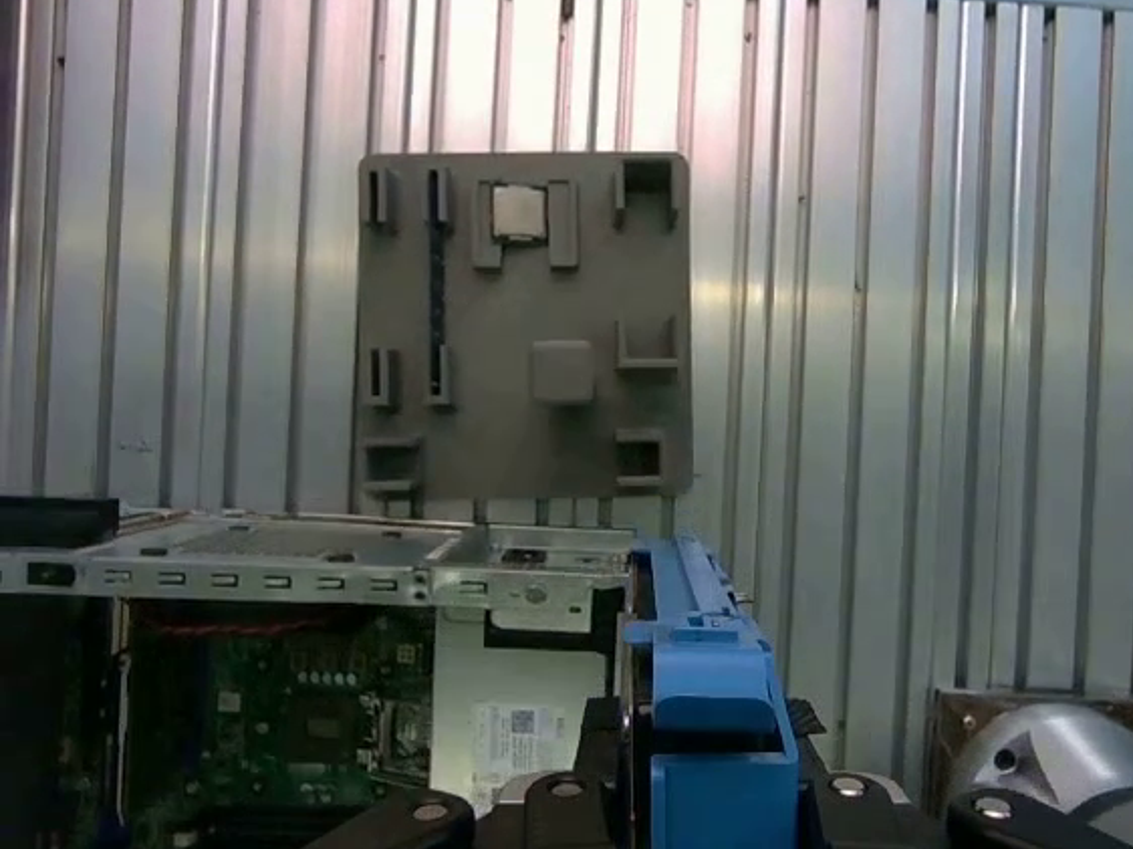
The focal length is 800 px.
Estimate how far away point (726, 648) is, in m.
0.13
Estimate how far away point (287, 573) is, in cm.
33.4
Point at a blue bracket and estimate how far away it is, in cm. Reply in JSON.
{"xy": [722, 805], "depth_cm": 11.5}
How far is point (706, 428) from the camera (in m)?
0.52
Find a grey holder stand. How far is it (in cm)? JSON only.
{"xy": [527, 277], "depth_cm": 50.3}
